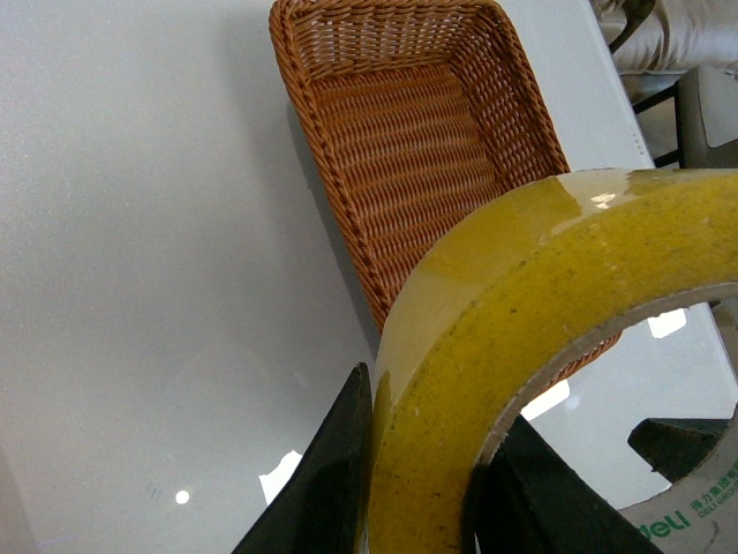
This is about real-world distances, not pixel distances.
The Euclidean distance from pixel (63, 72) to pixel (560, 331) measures 15 in.
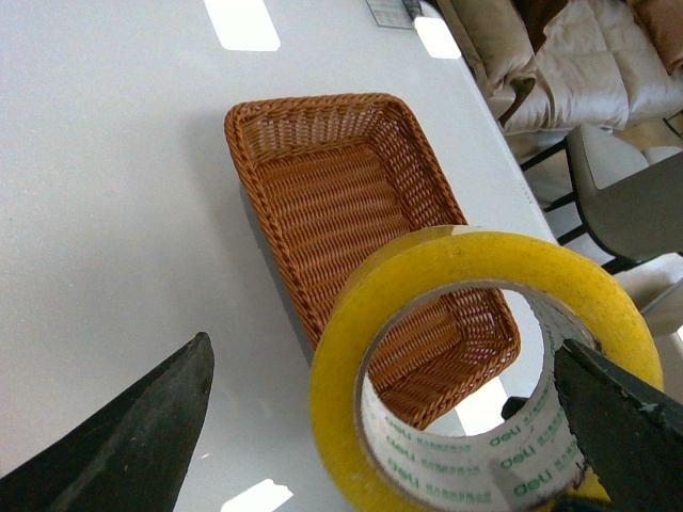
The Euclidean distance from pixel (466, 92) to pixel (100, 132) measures 22 in.
